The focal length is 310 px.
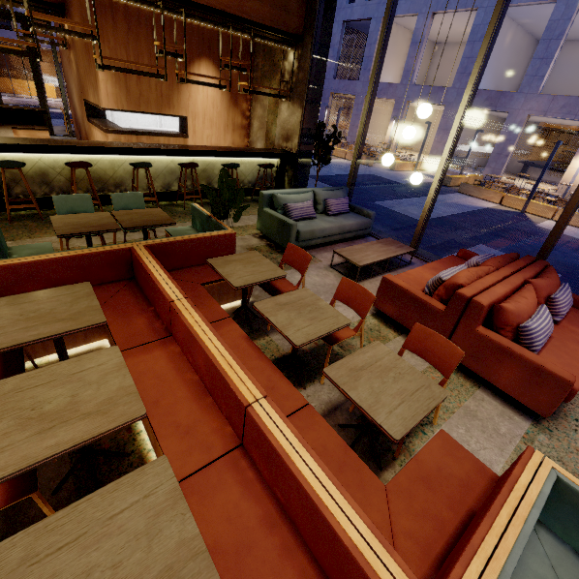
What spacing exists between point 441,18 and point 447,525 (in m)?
28.8

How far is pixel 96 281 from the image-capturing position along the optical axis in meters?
3.24

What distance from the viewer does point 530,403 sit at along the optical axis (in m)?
3.03

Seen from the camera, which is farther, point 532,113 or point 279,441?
point 532,113

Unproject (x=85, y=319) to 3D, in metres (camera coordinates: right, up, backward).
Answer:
(-1.51, -0.22, -2.31)

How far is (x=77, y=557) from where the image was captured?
3.94 feet

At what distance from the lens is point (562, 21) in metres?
15.3

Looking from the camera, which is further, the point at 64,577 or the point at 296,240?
the point at 296,240

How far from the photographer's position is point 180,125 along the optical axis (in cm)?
871

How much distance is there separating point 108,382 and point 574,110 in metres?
23.2

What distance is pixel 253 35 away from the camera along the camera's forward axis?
6578 mm

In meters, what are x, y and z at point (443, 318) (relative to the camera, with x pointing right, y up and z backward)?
(1.75, -0.32, -3.51)

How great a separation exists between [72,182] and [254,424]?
6079mm

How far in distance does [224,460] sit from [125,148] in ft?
19.8

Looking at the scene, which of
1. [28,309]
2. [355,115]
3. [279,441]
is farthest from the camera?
[355,115]

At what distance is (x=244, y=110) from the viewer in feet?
30.4

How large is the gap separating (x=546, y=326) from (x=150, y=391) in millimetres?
3825

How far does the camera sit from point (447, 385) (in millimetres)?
3313

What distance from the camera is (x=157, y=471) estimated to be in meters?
1.50

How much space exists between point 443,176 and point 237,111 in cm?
650

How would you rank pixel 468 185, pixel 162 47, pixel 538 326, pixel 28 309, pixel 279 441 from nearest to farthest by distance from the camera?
1. pixel 279 441
2. pixel 28 309
3. pixel 538 326
4. pixel 162 47
5. pixel 468 185

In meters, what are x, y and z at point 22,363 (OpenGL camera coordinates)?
(-1.95, -0.54, -2.29)

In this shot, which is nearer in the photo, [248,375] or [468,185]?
[248,375]
